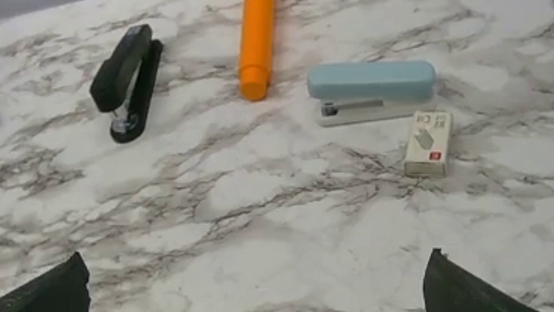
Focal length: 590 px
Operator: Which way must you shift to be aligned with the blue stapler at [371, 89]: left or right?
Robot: right
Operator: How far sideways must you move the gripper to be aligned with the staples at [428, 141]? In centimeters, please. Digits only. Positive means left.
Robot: -12.6
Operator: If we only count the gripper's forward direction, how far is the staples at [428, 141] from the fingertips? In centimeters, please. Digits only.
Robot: 24.9
